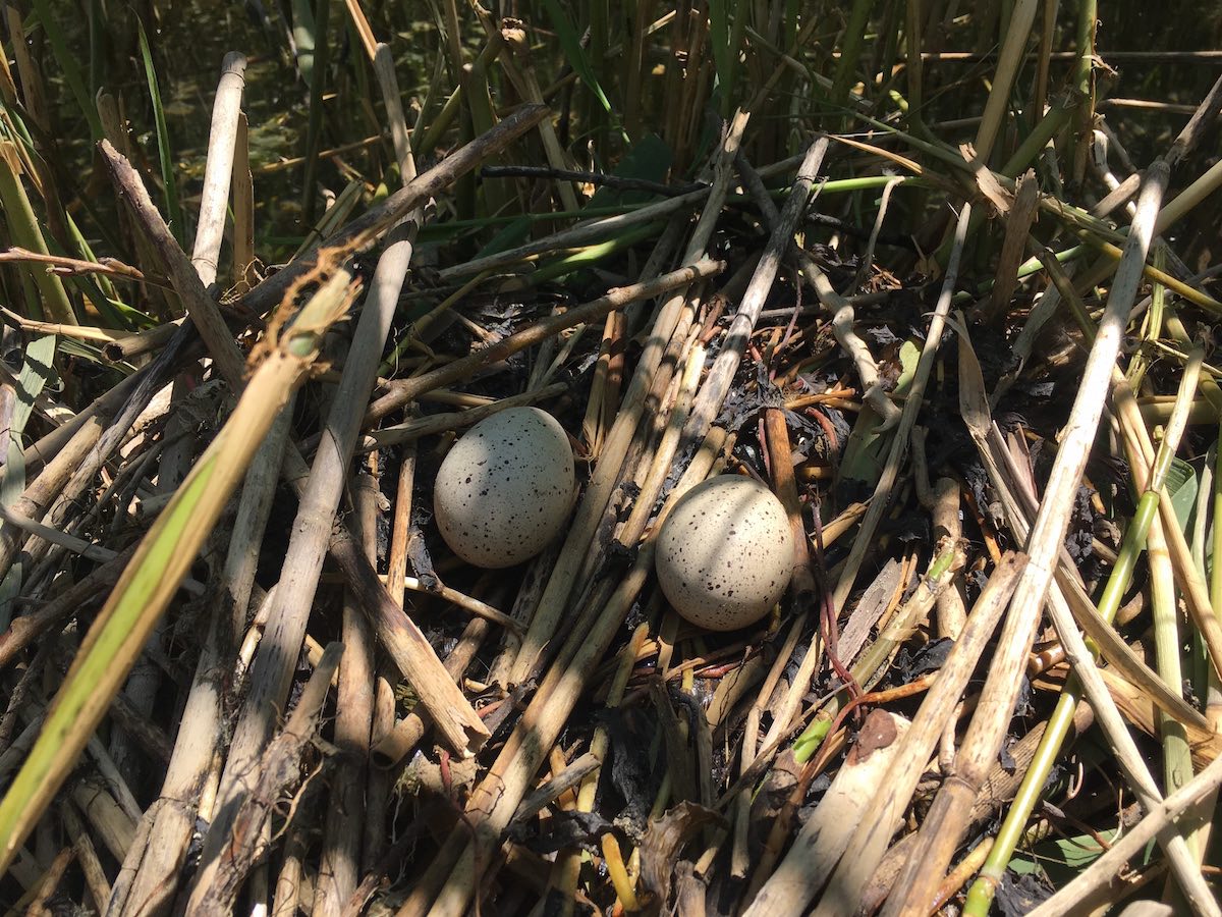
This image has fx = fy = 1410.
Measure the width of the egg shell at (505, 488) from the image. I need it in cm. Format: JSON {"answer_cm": 4.2}
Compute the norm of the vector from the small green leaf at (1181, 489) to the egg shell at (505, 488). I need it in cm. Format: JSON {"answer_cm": 20.8}
